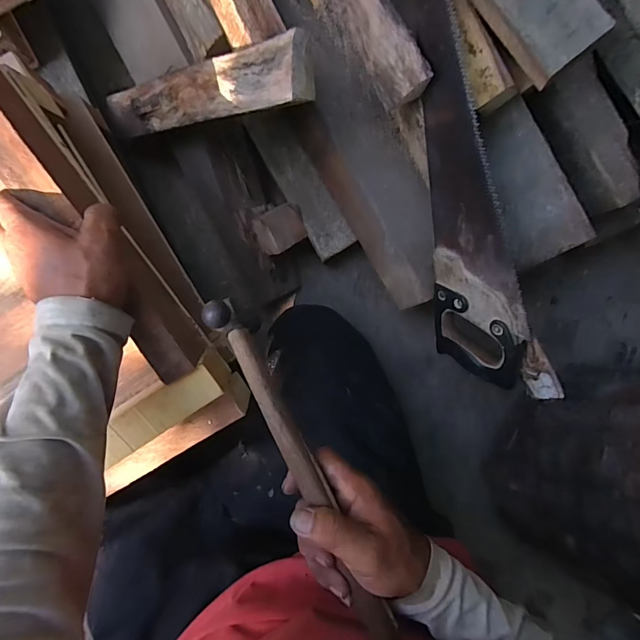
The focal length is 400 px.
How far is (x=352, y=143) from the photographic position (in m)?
0.517

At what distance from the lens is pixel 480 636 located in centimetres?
29.8

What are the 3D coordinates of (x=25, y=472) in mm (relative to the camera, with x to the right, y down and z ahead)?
(-183, 95, 245)

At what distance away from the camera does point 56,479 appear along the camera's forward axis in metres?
0.257

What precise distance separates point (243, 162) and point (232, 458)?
424mm

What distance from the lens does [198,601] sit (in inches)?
16.25

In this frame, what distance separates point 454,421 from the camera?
0.700 m

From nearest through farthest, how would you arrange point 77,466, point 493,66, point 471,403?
1. point 77,466
2. point 493,66
3. point 471,403

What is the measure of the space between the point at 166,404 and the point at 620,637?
75.7 cm

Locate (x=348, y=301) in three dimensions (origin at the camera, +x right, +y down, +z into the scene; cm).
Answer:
(4.9, -3.1, 66.5)

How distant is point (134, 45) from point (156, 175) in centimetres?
17.7

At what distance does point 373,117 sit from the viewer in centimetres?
52.8

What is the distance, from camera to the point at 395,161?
528 millimetres

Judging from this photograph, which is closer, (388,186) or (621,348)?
(388,186)

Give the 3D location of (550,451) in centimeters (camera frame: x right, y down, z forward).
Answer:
(28.7, 16.3, 49.3)

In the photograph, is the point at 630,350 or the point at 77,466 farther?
the point at 630,350

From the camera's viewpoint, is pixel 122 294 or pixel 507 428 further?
pixel 507 428

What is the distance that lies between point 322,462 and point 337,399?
15.5cm

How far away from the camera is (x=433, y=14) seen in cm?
38.9

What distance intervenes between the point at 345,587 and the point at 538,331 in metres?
0.520

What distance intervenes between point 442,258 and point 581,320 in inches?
13.51

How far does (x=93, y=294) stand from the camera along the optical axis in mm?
299

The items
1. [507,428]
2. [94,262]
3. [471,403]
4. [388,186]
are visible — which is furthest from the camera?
[471,403]
